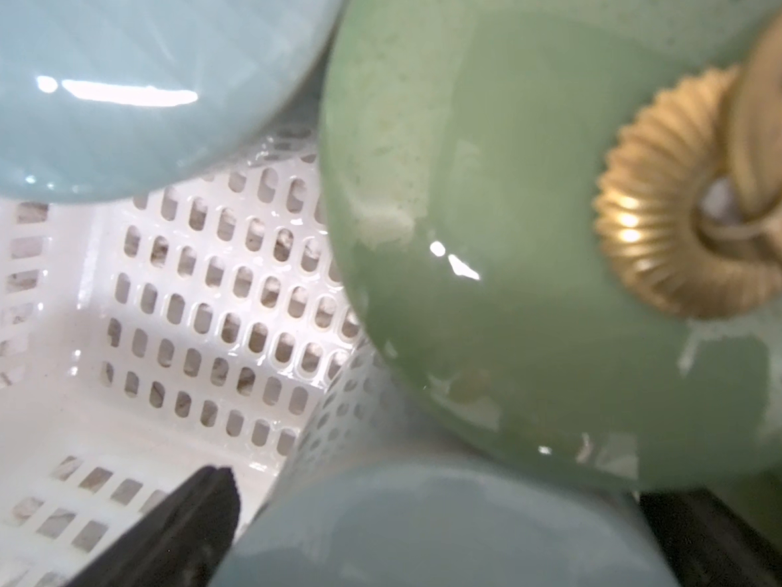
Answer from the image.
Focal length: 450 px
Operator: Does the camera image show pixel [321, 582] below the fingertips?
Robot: yes
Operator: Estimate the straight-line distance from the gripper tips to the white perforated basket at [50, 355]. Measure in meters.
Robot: 0.137 meters
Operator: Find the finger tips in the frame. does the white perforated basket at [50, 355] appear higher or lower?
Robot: higher
